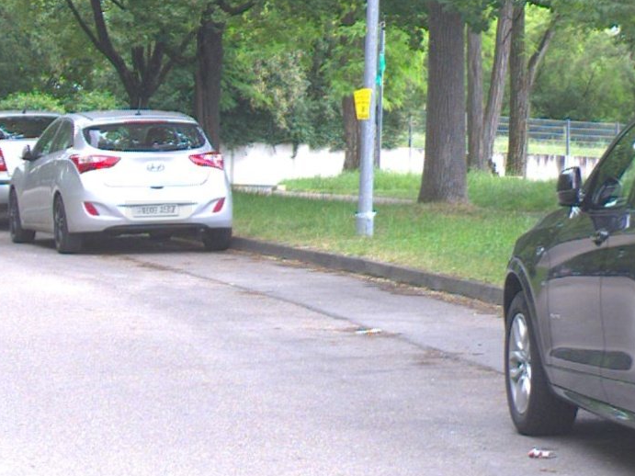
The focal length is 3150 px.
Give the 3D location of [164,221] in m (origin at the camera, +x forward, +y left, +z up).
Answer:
(31.97, 1.55, 0.17)

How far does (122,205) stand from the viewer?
3195 centimetres

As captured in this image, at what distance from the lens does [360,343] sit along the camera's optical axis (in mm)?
21202

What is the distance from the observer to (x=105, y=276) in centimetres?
2944

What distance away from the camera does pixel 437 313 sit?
2372 cm

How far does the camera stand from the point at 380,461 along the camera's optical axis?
14.0 m

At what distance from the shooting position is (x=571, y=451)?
1439cm

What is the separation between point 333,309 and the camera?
80.1ft

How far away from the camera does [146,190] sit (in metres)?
32.0

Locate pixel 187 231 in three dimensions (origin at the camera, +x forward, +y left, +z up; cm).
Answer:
(3211, 133, 7)

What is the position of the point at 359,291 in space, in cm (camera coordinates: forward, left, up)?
(2669, -36, -45)

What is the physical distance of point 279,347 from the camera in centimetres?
2090
